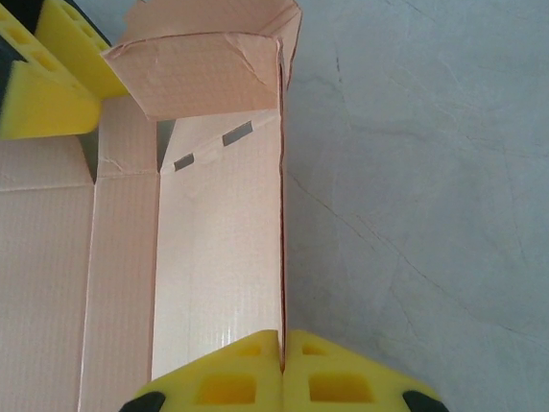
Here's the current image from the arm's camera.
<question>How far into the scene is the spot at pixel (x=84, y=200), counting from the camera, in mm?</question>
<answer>203mm</answer>
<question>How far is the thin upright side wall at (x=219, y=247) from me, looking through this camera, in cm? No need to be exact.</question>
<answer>15cm</answer>
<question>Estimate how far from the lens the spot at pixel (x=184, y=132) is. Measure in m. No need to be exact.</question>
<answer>0.19m</answer>
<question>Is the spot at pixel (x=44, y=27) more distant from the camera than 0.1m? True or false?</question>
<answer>true</answer>
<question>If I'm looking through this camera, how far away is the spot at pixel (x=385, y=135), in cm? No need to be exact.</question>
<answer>21cm</answer>
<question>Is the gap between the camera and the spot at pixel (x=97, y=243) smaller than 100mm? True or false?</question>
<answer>false</answer>
